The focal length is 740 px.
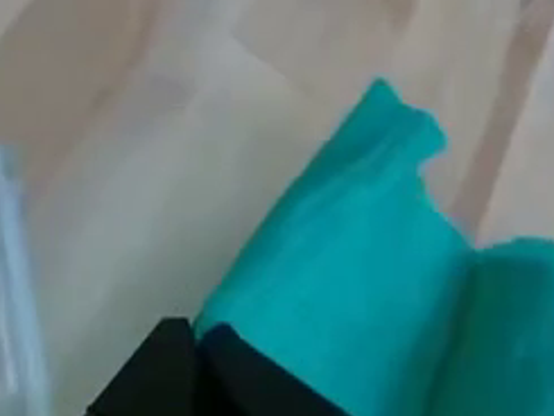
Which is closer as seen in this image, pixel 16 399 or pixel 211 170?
pixel 16 399

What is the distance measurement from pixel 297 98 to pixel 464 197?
55 mm

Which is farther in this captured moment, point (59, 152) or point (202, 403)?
point (59, 152)

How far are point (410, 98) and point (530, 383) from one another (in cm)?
8.1

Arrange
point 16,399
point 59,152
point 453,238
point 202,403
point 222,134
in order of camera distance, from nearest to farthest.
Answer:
point 202,403
point 16,399
point 59,152
point 222,134
point 453,238

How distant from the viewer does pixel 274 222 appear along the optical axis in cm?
18.2

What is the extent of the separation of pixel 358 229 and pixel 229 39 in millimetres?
59

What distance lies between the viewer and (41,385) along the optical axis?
146 millimetres

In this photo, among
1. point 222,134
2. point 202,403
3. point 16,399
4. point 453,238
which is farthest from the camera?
point 453,238

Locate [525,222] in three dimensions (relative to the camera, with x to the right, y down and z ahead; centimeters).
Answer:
(6.8, 0.4, 22.4)

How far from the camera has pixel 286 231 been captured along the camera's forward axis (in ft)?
0.60

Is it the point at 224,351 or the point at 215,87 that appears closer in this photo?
the point at 224,351

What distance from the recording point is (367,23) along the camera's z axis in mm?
217

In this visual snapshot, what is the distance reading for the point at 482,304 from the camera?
0.20 meters

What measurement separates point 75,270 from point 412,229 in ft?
0.29

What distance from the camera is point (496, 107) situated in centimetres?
23.1

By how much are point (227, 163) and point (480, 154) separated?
0.260ft

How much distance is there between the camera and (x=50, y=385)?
0.15m

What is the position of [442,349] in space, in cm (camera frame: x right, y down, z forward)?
(3.9, 3.5, 19.3)

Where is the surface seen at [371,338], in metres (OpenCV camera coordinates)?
(0.022, 0.031, 0.184)

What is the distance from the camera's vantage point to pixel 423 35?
0.23 metres

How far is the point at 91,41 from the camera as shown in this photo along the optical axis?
0.570 ft

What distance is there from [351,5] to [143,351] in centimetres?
15.0
